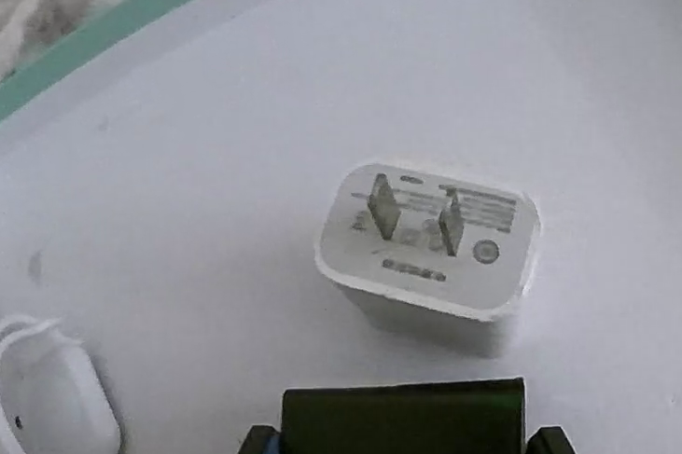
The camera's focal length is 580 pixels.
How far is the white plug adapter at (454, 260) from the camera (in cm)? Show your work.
Actual size ~ 4.0 cm
Endpoints: (325, 221), (528, 283)
Size in the image = sqrt((528 - 325)**2 + (283 - 221)**2) = 212 px
Distance = focal length * actual size / size in the image = 580 * 4.0 / 212 = 10.9 cm
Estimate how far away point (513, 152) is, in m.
0.153
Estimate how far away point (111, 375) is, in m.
0.158
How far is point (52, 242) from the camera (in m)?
0.176
